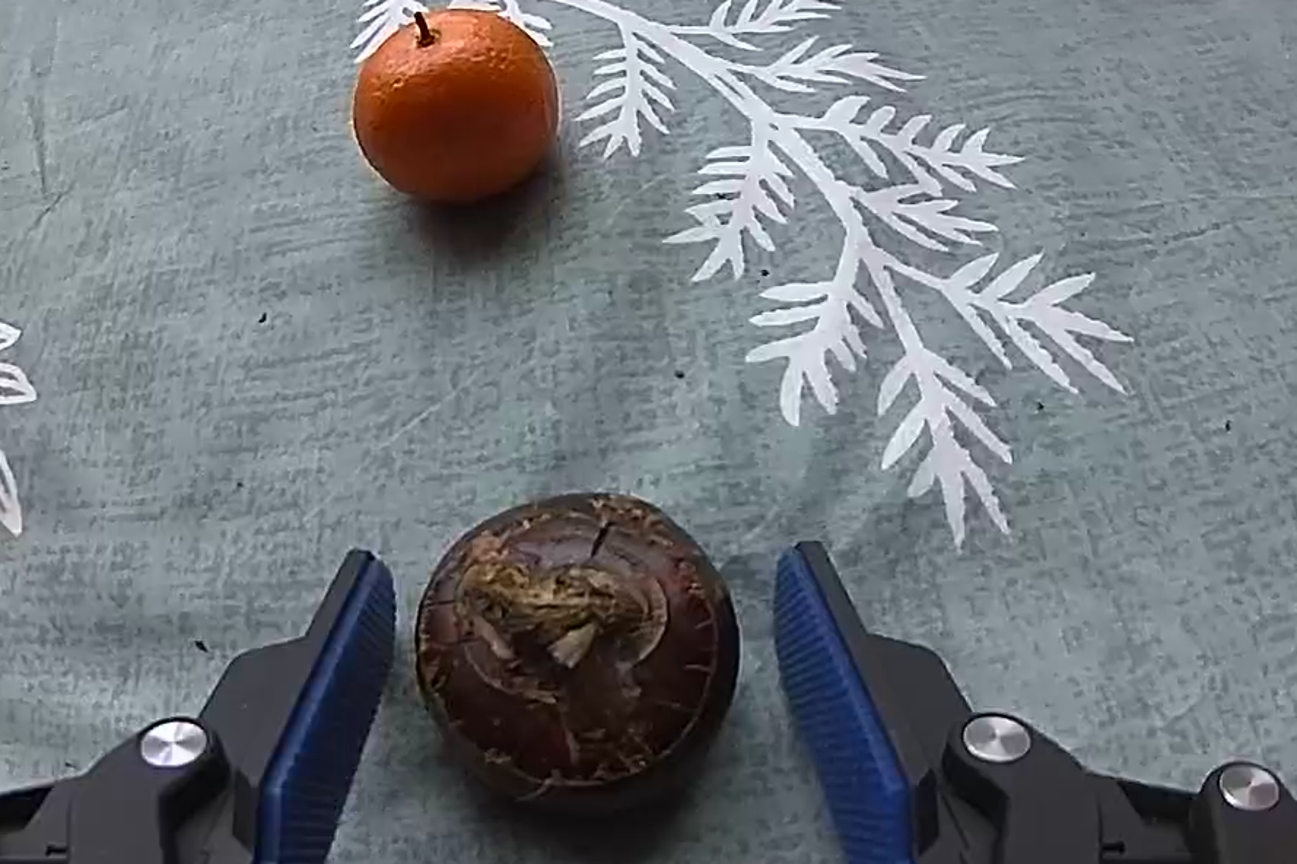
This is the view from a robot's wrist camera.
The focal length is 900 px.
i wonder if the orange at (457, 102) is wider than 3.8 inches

No.

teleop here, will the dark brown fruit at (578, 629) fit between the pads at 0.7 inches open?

No.

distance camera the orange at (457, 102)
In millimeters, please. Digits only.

158

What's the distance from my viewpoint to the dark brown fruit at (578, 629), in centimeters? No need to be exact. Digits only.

10

